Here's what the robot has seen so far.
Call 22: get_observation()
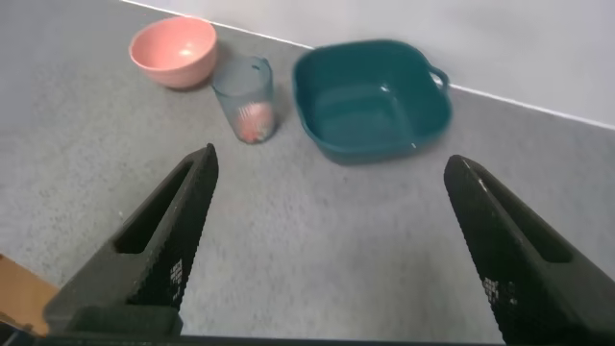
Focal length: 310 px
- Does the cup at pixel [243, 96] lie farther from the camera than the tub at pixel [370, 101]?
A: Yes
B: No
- B
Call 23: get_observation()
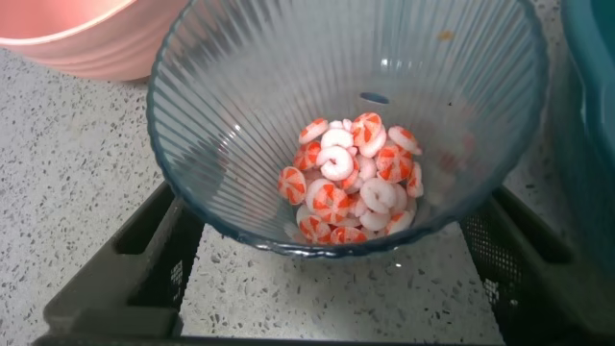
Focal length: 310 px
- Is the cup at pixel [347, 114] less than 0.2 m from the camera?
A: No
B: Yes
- B
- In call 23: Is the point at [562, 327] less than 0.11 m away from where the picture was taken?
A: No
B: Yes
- B
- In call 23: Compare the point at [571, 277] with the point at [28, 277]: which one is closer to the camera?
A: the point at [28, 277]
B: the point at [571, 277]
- B
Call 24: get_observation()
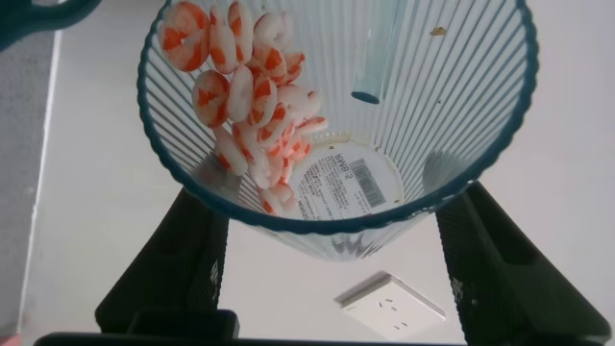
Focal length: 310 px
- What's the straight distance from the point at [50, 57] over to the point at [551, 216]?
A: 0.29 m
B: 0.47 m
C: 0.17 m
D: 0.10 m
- B
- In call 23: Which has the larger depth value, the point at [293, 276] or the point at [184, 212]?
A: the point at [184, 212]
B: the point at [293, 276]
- B
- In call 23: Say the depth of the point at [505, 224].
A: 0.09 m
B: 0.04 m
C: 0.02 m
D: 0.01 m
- A
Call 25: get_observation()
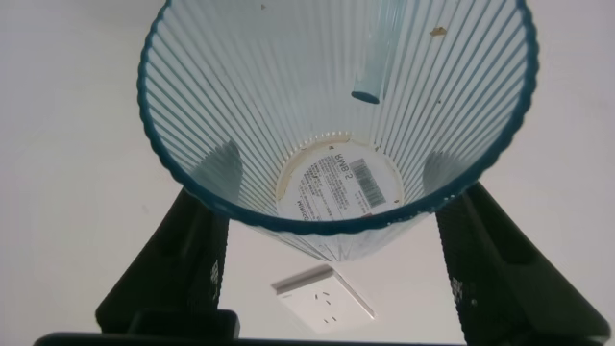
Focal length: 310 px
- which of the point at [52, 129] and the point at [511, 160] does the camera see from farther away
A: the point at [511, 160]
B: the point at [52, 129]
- B
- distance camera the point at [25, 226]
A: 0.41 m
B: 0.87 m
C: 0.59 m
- A
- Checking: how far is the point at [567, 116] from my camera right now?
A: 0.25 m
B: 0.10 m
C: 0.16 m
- A
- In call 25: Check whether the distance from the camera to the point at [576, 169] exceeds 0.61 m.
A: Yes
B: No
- B
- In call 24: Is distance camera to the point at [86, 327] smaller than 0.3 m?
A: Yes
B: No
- B
